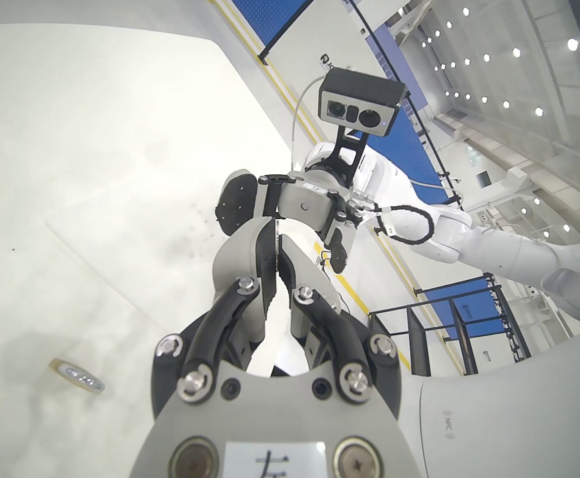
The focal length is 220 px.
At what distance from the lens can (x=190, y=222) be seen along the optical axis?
1.067ft

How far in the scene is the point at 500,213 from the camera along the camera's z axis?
3989mm

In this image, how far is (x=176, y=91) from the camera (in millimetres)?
399

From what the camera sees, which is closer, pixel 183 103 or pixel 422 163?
pixel 183 103

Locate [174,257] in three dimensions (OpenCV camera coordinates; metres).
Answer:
(-0.145, 0.024, 0.289)

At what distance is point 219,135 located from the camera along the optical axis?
17.76 inches

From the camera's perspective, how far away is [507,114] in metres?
4.223

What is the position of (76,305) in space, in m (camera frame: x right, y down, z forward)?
(-0.198, 0.064, 0.197)

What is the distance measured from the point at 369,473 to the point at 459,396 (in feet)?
1.371

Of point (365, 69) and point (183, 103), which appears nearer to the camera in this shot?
point (183, 103)

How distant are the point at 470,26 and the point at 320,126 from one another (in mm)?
4278

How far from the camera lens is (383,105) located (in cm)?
16.3

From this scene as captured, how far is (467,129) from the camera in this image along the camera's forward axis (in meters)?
4.478

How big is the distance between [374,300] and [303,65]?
3031mm

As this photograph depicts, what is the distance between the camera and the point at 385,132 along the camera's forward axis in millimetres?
182

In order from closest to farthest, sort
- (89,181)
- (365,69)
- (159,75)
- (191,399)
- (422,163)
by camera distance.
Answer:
(191,399)
(89,181)
(159,75)
(365,69)
(422,163)

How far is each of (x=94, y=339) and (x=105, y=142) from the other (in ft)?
0.784
